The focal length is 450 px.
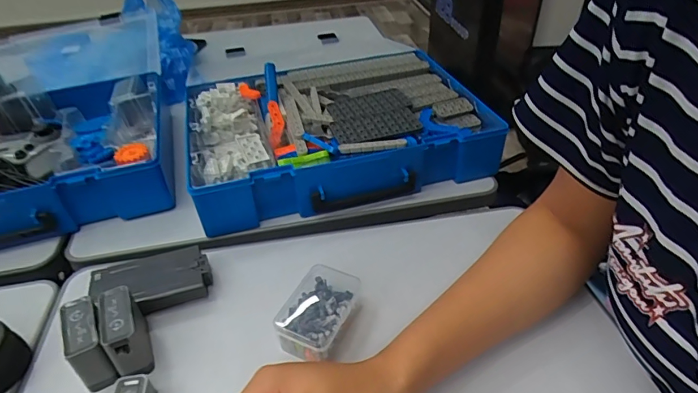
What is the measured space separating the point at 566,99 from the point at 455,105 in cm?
24.9

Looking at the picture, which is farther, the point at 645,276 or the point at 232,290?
the point at 232,290

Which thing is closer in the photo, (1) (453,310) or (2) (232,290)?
(1) (453,310)

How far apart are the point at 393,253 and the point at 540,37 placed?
1.432 metres

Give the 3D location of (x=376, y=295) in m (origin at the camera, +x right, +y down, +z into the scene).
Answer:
(0.025, 0.092, 0.413)

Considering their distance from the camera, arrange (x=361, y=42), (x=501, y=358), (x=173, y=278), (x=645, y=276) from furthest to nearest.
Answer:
(x=361, y=42), (x=173, y=278), (x=501, y=358), (x=645, y=276)

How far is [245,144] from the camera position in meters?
0.485

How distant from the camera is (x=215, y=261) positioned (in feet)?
1.470

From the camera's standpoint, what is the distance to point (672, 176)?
23.0cm

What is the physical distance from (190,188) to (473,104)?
0.351 metres

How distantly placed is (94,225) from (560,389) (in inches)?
19.34

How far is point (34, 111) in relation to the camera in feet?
1.892

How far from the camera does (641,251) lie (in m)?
0.252

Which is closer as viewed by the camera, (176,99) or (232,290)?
(232,290)

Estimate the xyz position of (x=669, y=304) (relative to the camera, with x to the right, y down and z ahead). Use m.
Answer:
(0.171, 0.058, 0.238)

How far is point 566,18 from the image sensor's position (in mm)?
1521

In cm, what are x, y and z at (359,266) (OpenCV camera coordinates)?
(1.0, 6.9, 44.0)

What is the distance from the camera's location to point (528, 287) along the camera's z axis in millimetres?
354

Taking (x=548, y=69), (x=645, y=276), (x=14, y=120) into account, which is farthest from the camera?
(x=14, y=120)

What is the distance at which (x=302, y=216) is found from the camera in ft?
1.655

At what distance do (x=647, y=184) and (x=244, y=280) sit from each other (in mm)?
339

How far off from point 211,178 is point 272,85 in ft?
0.644

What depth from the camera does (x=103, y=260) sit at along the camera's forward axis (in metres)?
0.458
